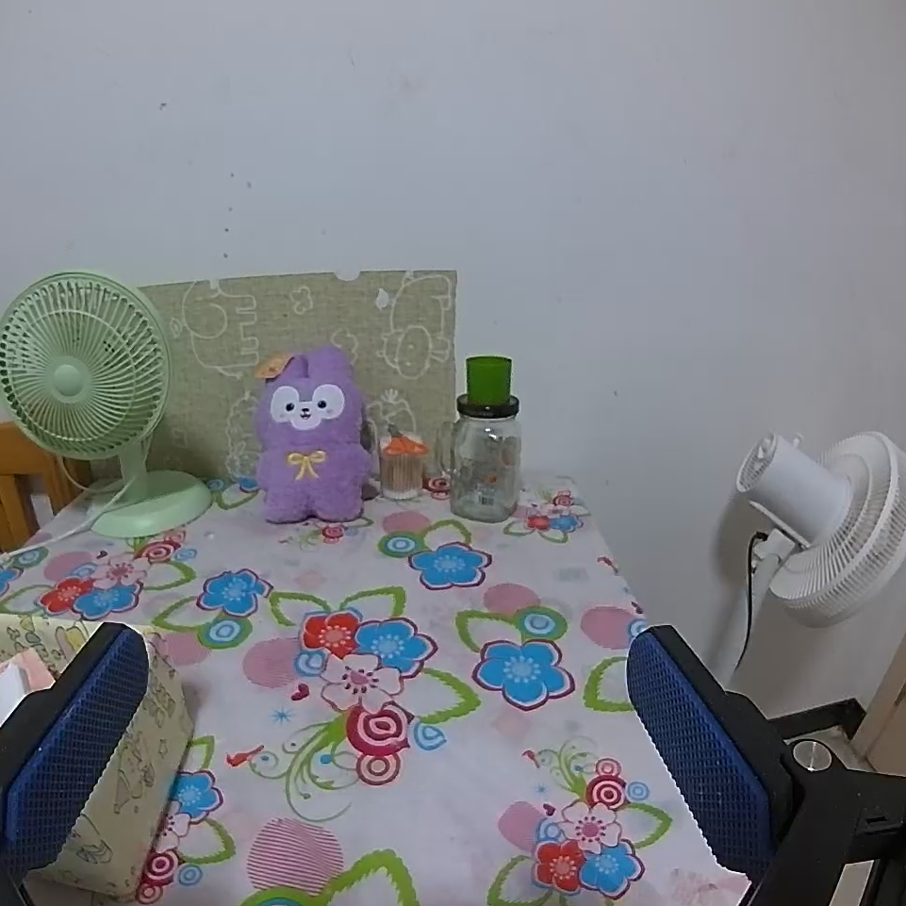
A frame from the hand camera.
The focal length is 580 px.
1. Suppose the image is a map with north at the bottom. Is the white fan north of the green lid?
yes
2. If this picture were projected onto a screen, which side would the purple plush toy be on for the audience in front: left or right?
left
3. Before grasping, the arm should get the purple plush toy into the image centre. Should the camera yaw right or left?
left
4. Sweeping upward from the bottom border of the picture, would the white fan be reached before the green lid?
yes
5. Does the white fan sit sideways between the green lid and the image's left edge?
no
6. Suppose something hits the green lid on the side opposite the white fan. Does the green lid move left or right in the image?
right
